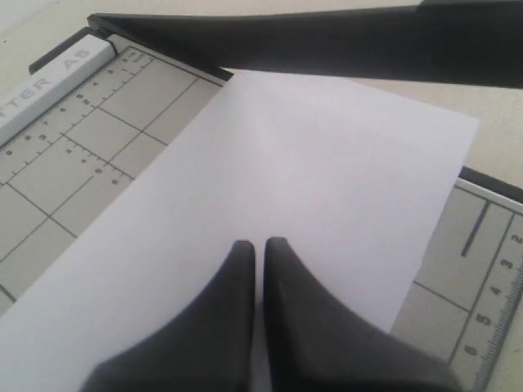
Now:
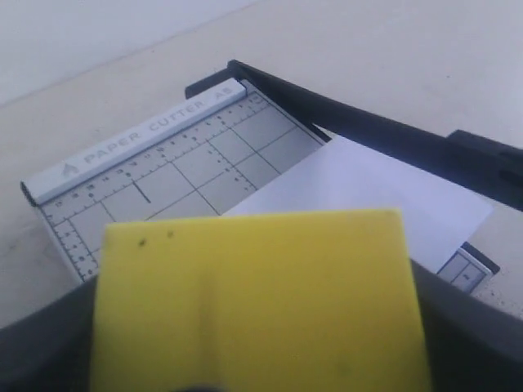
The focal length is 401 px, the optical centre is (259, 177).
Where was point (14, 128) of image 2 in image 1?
out of view
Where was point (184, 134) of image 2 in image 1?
[26, 134]
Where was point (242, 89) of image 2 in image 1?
[105, 46]
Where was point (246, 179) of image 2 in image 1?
[130, 177]
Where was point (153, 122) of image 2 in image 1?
out of view
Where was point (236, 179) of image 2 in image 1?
[114, 181]
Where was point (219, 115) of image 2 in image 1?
[79, 93]
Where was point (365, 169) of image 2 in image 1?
[310, 110]
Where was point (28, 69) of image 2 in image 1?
out of view
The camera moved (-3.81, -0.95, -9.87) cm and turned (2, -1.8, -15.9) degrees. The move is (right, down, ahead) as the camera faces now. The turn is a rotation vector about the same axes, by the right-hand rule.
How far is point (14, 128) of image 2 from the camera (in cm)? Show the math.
Match in image 1: out of view, so can't triangulate
Depth ≈ 34.0 cm
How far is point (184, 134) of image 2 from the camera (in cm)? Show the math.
Match in image 1: (26, 134)
Lens distortion: small
Corrected for the turn = (26, 134) rotated by (-2, 1.8, 15.9) degrees = (62, 90)
Parallax in x = 62 - 184 = -122 px
Pixels from centre = 62 - 259 = -197 px
Depth = (focal length * move right - pixels from centre * move ahead) / parallax = (401 * (-3.81) - (-197) * (-9.87)) / (-122) = (-1527.81 - 1944.39) / (-122) = -3472.2 / (-122) = 28.5 cm
